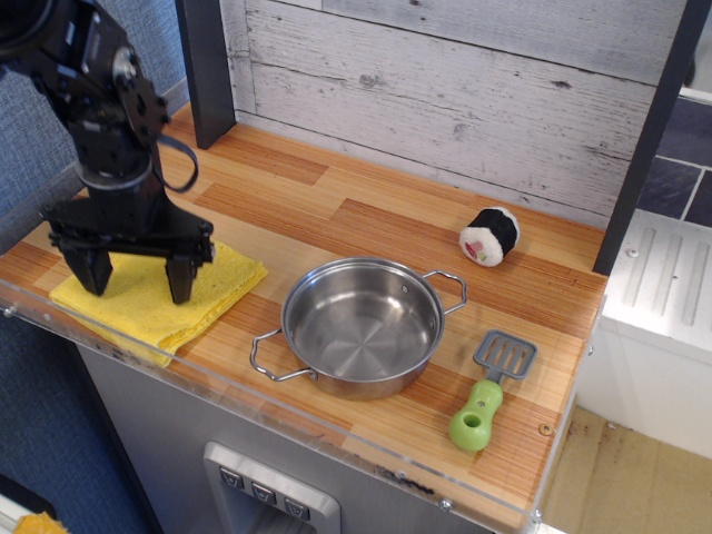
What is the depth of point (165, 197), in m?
0.42
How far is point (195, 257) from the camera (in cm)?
42.5
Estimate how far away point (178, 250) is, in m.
0.42
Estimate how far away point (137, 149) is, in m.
0.37
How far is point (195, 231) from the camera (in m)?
0.41
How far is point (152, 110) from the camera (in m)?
0.36
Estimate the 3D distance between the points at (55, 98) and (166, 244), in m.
0.12
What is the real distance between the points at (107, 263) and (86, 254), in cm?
4.1
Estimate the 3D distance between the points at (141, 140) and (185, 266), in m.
0.09
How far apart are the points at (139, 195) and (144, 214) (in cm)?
1.6
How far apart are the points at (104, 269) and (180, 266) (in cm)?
7.2
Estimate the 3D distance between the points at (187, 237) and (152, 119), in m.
0.08
